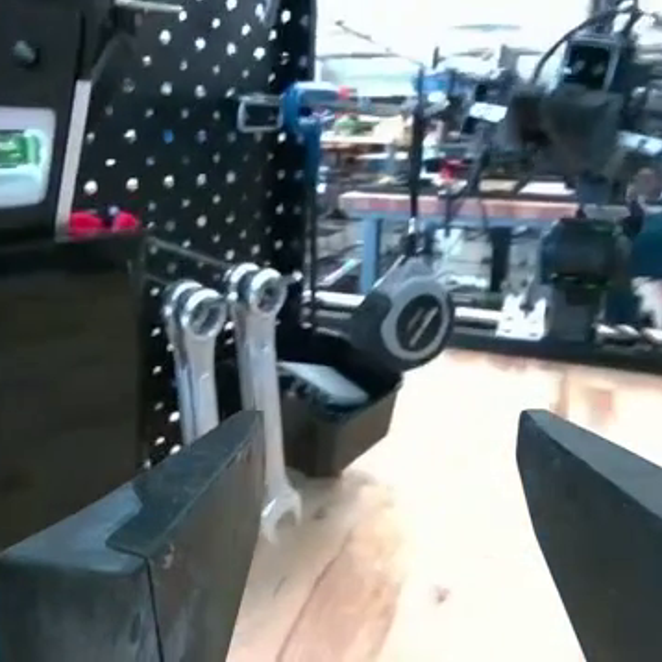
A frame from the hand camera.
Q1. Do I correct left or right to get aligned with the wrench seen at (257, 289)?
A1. left

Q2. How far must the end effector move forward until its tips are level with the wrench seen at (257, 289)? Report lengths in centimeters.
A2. 16.8

